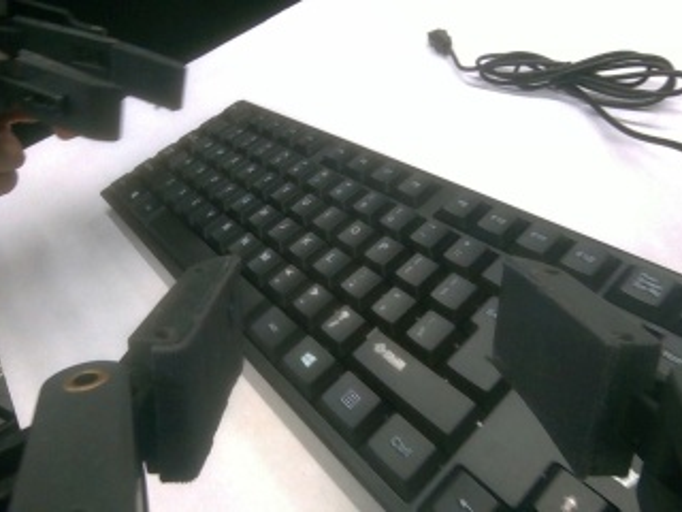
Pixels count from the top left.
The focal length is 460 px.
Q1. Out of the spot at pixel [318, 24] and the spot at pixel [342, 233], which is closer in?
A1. the spot at pixel [342, 233]

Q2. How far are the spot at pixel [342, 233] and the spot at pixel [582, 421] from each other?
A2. 15.4 cm

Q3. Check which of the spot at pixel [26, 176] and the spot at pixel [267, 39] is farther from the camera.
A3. the spot at pixel [267, 39]

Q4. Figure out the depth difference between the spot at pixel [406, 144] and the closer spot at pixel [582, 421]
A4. 22.5 cm

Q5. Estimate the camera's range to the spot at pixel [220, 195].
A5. 26.8 cm

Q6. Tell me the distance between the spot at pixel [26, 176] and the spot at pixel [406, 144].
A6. 33.4 cm

